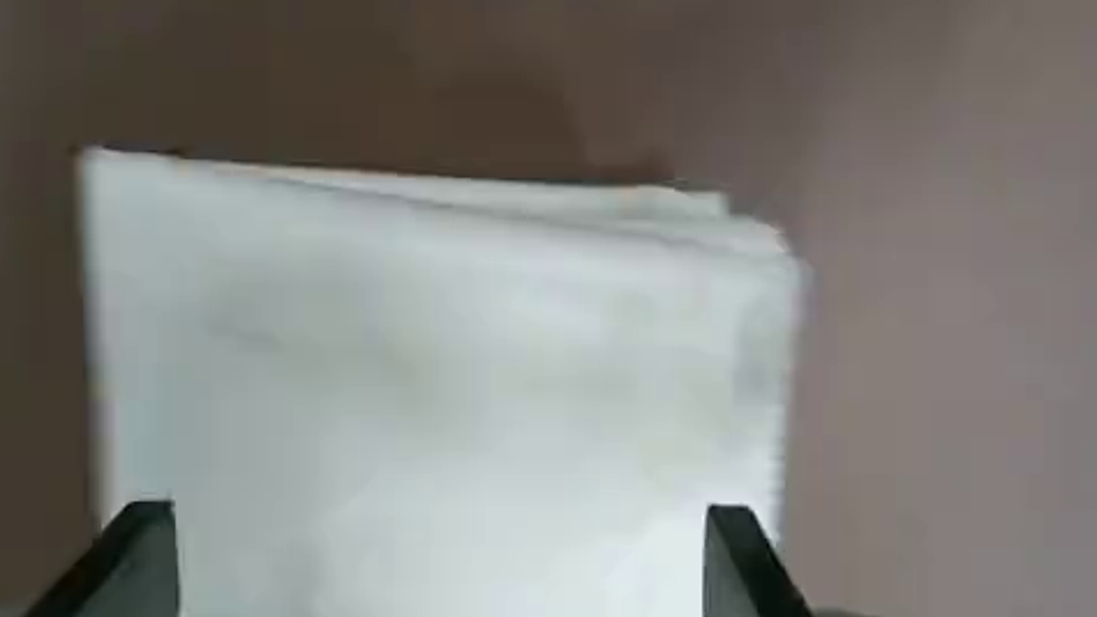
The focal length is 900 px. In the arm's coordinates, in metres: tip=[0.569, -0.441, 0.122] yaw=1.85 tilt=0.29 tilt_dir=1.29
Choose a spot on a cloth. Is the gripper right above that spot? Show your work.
Cloth: pixel (439, 417)
Spot straight below the gripper: (385, 323)
Error right in the picture ≈ 0.015 m
Error up in the picture ≈ -0.029 m
Picture right, in the arm's axes = (cos(yaw), sin(yaw)) = (cos(1.85), sin(1.85)) = (-0.276, 0.961)
Picture up, in the arm's axes = (-sin(yaw), cos(yaw)) = (-0.961, -0.276)
Move = error right * picture right + error up * picture up = 0.015 * (-0.276, 0.961) + (-0.029) * (-0.961, -0.276) = (0.024, 0.022) m
New position = tip + move = (0.569, -0.441) + (0.024, 0.022) = (0.593, -0.419) m
Distance to move = sqrt(0.024^2 + 0.022^2) = 0.033 m
Lined up (within 0.02 m)? 0.033 >= 0.02, so no
